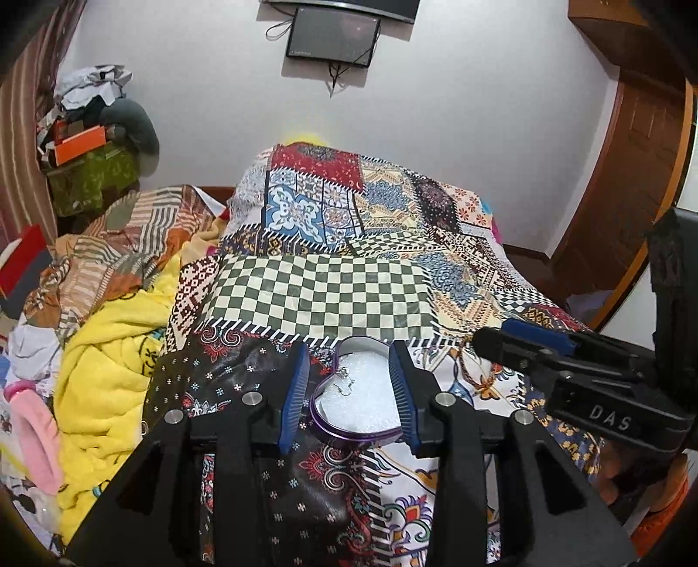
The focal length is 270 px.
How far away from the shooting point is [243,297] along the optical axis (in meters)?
0.263

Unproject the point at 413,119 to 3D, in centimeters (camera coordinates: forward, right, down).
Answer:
(122.1, 34.1, -86.4)

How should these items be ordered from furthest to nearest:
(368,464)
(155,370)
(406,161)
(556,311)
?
(406,161) → (556,311) → (155,370) → (368,464)

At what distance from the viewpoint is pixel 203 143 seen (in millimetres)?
1147

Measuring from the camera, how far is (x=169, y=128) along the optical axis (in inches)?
40.52

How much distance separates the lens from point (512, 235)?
182.7 cm

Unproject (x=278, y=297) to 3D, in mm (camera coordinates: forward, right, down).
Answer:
(280, -77, 17)

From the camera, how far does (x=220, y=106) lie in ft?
3.394

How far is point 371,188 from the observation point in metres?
0.665

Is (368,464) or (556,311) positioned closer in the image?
(368,464)

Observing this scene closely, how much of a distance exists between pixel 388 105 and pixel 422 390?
4.736 ft

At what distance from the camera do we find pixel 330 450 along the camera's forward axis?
18.1 cm

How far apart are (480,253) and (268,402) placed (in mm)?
695

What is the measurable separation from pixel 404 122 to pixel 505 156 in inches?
28.38

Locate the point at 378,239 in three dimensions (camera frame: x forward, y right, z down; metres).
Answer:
(0.523, 0.056, -0.083)

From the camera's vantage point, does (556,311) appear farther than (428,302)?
Yes

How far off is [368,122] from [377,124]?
0.048 metres

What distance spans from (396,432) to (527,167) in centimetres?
193.7

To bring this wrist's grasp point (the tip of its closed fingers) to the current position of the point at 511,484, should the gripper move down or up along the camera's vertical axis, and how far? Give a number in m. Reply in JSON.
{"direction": "down", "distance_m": 0.021}

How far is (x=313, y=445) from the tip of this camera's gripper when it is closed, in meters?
0.110

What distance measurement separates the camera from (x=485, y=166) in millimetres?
1424

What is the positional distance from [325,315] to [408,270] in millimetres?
119

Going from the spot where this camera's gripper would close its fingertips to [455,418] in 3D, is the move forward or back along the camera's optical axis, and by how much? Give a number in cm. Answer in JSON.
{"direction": "back", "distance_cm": 6.2}

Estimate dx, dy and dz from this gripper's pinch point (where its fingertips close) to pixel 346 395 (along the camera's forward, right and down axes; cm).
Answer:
(7.4, -0.3, 5.8)

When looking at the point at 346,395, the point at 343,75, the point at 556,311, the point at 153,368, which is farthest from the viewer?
the point at 343,75

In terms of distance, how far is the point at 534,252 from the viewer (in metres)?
1.956

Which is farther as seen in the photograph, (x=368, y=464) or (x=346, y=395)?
(x=346, y=395)
